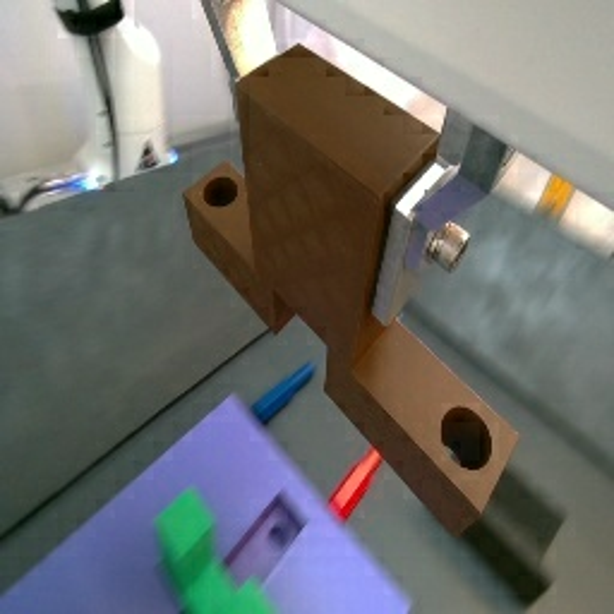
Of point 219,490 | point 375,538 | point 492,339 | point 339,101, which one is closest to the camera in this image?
point 339,101

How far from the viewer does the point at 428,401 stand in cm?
15.4

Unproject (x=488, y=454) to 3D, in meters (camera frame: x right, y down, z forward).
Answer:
(0.074, 0.043, 0.147)

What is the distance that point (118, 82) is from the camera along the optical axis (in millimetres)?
530

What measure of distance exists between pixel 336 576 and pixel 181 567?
133 mm

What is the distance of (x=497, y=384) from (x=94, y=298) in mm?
558

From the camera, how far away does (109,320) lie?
412mm

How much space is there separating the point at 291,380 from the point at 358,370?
1.106 feet

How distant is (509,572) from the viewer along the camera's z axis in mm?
379

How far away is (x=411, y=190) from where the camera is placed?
107 millimetres

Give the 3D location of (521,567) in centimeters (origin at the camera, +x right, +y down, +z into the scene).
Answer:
(21.9, 19.1, 36.7)

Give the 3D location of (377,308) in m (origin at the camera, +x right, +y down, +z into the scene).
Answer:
(0.028, 0.000, 0.134)

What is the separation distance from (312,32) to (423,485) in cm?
84.3

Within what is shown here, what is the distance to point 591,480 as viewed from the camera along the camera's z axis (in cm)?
48.9

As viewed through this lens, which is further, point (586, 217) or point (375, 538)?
point (586, 217)

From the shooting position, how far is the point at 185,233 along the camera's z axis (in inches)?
18.82

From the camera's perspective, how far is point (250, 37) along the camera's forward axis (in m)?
0.133

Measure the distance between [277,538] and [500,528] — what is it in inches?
8.78

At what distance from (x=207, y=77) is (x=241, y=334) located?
67.9 centimetres

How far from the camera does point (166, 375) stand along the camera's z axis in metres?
0.452

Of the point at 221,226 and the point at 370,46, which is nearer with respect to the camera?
the point at 370,46

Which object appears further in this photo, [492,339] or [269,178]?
[492,339]

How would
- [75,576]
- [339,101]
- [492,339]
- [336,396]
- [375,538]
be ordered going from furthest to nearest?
[492,339] → [375,538] → [75,576] → [336,396] → [339,101]
